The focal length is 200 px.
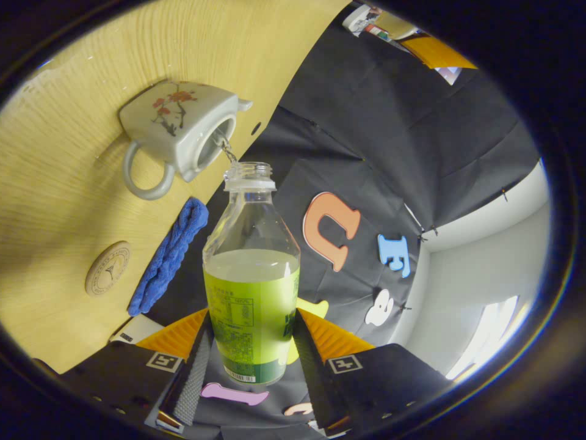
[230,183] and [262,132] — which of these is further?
[262,132]

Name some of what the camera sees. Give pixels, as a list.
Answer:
- water bottle (251,287)

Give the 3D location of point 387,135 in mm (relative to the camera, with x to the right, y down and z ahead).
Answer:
(569, -537, 933)

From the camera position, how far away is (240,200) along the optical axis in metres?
0.11

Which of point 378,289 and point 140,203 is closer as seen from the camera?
point 140,203

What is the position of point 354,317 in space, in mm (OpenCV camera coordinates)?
(340, 555, 857)

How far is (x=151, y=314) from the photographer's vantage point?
1.444 ft

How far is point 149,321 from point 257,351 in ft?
1.81

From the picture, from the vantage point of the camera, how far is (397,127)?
862 millimetres

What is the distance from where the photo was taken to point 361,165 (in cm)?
115.0

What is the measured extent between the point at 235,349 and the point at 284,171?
807mm

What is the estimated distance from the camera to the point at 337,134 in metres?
1.02

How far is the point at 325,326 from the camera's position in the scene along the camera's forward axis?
0.355 ft

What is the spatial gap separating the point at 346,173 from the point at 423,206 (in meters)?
0.78

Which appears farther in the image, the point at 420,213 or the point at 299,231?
the point at 420,213

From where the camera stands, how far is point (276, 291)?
101mm

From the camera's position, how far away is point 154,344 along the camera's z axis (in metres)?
0.06

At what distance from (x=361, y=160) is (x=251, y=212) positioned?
1.21m
